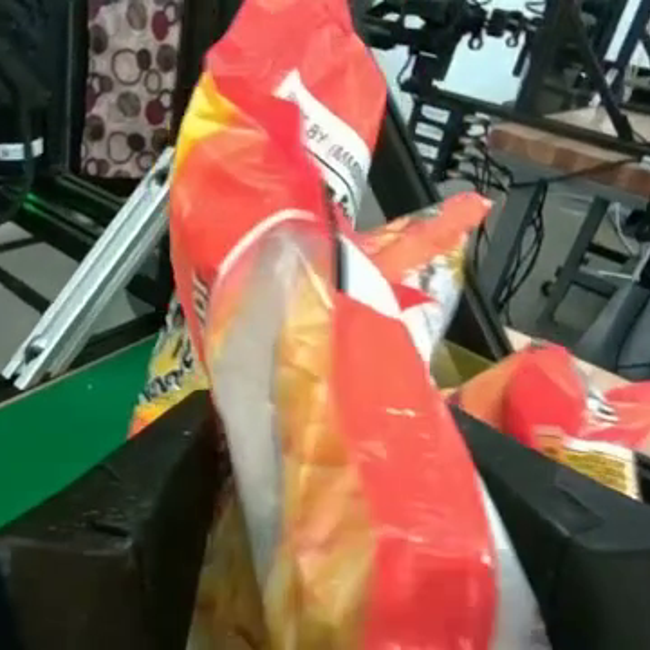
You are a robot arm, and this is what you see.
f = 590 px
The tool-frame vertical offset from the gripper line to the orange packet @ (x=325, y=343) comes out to 2.7 centimeters up.
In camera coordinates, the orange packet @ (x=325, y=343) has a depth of 7.4 centimeters.
